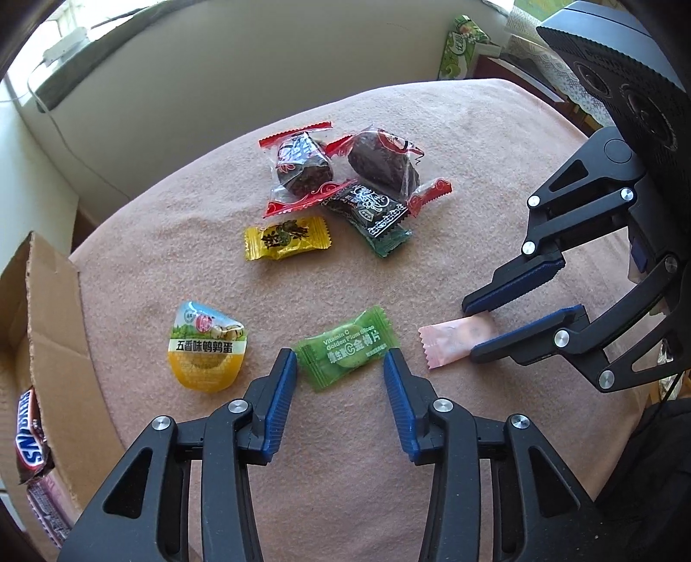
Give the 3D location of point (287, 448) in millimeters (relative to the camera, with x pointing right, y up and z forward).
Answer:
(-25, -75, 105)

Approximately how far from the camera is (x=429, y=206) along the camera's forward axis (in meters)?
0.160

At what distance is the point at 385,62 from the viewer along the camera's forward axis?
58.3cm

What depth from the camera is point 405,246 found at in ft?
0.486

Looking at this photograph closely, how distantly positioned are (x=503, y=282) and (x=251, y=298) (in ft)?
0.414

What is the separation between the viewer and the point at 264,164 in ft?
0.595

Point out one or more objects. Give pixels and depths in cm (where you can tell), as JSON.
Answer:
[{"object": "cloth", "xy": [475, 151], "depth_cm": 18.1}, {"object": "pale pink candy", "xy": [449, 342], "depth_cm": 12.4}, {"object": "green candy", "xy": [350, 346], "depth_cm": 12.5}, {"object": "yellow candy", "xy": [285, 238], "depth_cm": 14.7}, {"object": "black-and-green packet", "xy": [376, 216], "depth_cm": 14.1}, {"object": "cardboard box", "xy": [43, 311]}]

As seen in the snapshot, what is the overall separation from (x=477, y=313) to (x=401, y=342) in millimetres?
44

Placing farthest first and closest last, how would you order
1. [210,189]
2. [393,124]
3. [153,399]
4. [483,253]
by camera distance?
[393,124]
[210,189]
[483,253]
[153,399]

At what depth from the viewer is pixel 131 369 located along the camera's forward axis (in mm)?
117

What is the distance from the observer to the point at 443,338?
12.5cm

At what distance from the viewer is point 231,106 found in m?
0.491

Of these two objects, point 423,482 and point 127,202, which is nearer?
point 423,482

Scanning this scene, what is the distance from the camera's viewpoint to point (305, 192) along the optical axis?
0.148 m

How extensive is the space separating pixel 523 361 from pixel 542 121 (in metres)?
0.319

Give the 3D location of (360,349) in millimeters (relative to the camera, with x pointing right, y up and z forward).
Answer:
(9, -30, 125)

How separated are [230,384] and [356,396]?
2.40 inches

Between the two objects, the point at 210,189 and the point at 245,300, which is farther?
the point at 210,189
